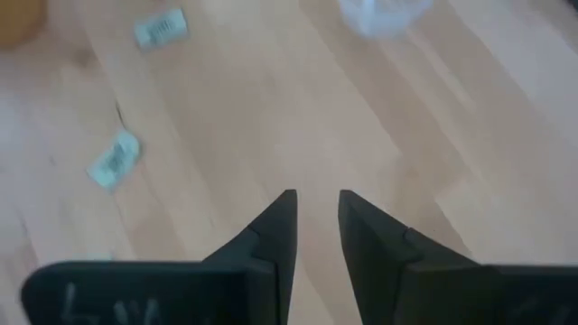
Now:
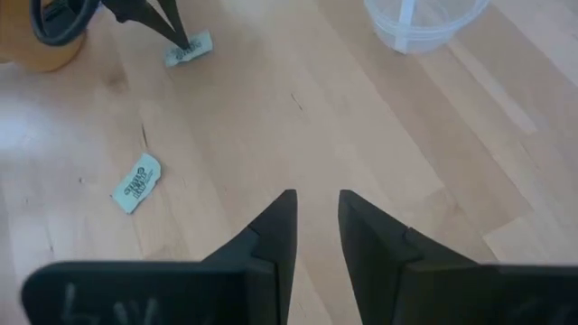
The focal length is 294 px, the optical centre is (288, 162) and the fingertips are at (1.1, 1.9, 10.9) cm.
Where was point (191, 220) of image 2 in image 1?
[172, 195]
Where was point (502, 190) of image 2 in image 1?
[448, 157]
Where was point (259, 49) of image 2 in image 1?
[232, 32]
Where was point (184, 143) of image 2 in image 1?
[162, 120]
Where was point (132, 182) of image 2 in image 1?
[109, 160]
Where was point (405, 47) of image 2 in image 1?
[368, 29]
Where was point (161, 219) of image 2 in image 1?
[142, 195]
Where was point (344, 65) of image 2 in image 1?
[314, 47]
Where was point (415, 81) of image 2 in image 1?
[377, 63]
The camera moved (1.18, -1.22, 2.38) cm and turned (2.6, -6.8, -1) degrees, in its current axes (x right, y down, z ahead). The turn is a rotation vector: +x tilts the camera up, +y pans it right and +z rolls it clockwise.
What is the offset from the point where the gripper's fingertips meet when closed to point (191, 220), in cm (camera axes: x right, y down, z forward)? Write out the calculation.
Same point in image 1: (172, 195)
Lens distortion: small
Corrected for the turn = (172, 195) rotated by (-2.6, 6.8, 1) degrees = (210, 205)
Parallax in x = 210 - 191 = 19 px
Pixels from centre = 210 - 288 = -78 px
Depth = (focal length * move right - pixels from centre * move ahead) / parallax = (294 * 1.18 - (-78) * 2.38) / 19 = (346.92 - (-185.64)) / 19 = 532.56 / 19 = 28.0 cm
Right of the camera = (x - centre x) * depth / focal length = (191 - 288) * 28.0 / 294 = -9.2 cm
Down from the camera = (y - centre y) * depth / focal length = (220 - 162) * 28.0 / 294 = 5.5 cm
Offset = (right, down, depth) - fingertips = (-9.2, 5.5, 28.0) - (1.1, 1.9, 10.9) = (-10.3, 3.6, 17.1) cm
Would closing now pinch that exact spot? no
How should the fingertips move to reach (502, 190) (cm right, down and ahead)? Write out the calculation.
Same point in image 1: (448, 157)
Lens distortion: small
Corrected for the turn = (448, 157) rotated by (-2.6, 6.8, 1) degrees = (497, 174)
Parallax in y = 174 - 190 = -16 px
Pixels from centre = 174 - 162 = 12 px
Depth = (focal length * move down - pixels from centre * move ahead) / parallax = (294 * (-1.22) - 12 * 2.38) / (-16) = (-358.68 - 28.56) / (-16) = -387.24 / (-16) = 24.2 cm
Right of the camera ~ 17.8 cm
Down from the camera ~ 2.3 cm
Offset = (right, down, depth) - fingertips = (17.8, 2.3, 24.2) - (1.1, 1.9, 10.9) = (16.7, 0.4, 13.3) cm
Would closing now pinch that exact spot? no
